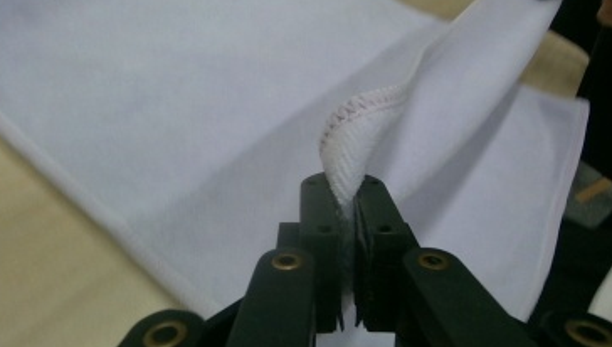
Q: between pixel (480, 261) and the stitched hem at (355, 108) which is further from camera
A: pixel (480, 261)
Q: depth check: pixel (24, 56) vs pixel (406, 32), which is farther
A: pixel (406, 32)
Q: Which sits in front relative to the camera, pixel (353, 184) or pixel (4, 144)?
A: pixel (353, 184)
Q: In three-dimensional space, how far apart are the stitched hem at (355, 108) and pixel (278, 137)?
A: about 0.108 meters
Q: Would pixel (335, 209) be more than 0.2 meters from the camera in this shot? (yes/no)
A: no
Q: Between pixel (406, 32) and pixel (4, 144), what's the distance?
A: about 0.339 meters
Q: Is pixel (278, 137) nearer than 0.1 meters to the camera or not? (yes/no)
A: no
